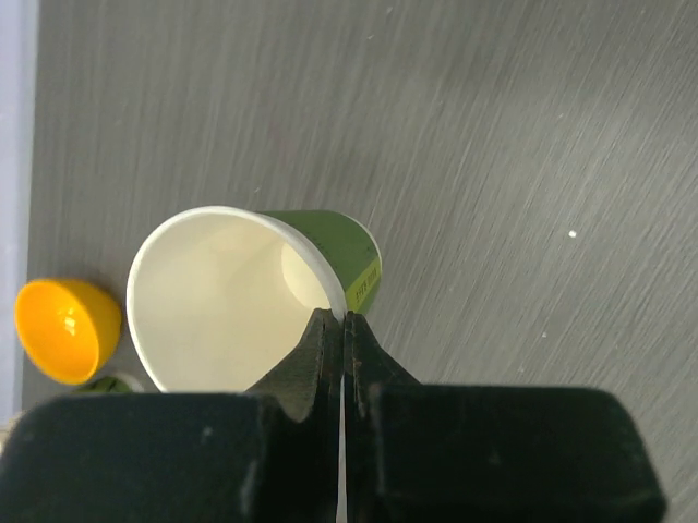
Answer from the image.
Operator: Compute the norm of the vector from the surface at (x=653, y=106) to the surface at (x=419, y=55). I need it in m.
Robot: 0.15 m.
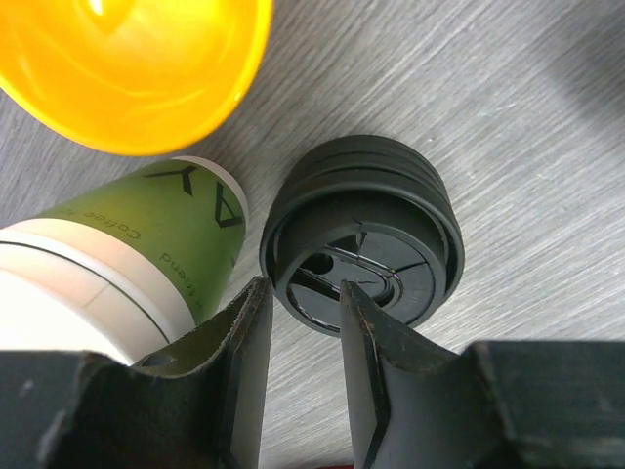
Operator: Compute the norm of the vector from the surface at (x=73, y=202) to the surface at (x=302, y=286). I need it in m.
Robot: 0.09 m.
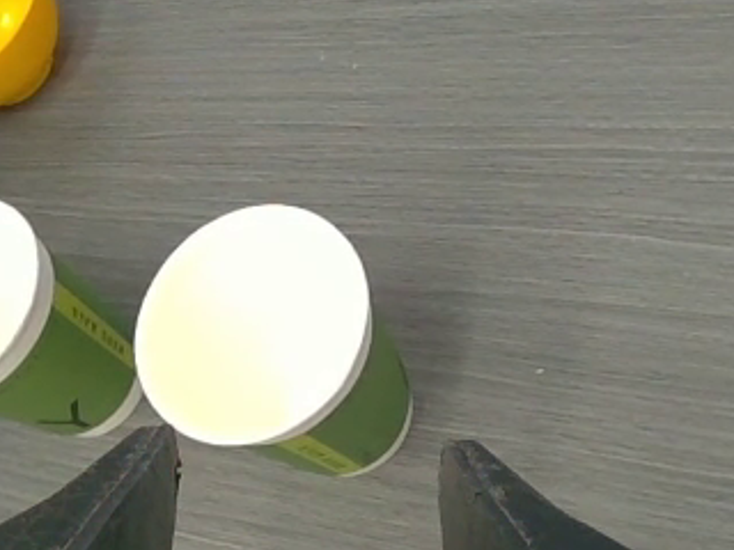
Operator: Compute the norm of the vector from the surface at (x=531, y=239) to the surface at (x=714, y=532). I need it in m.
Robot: 0.15 m.
